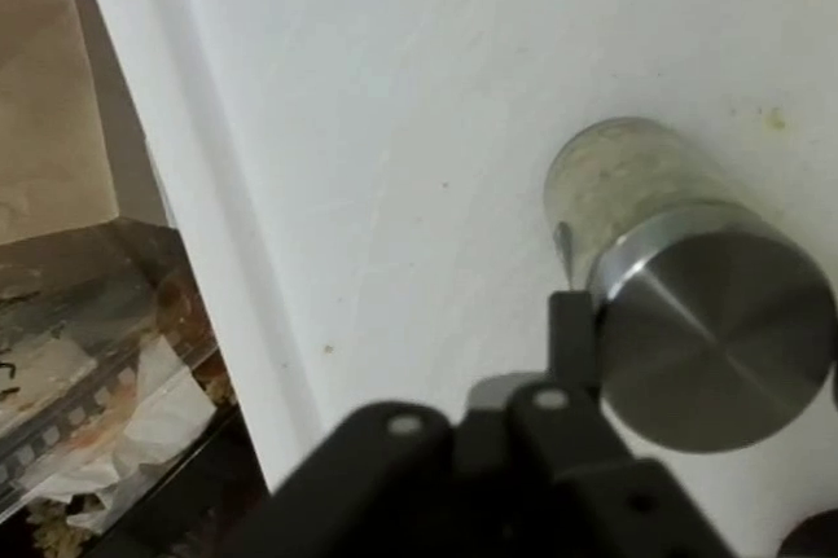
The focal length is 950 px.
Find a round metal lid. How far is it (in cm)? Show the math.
Location: (720, 312)
Edges: (718, 232), (718, 451)
Apparent size = 451 - 232 = 219 px
Physical size ≈ 3.9 cm
Depth = focal length × physical size / apparent size = 950 × 3.9 / 219 = 16.9 cm
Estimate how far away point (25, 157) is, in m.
0.391
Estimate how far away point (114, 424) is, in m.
0.476
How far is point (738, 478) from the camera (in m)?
0.288
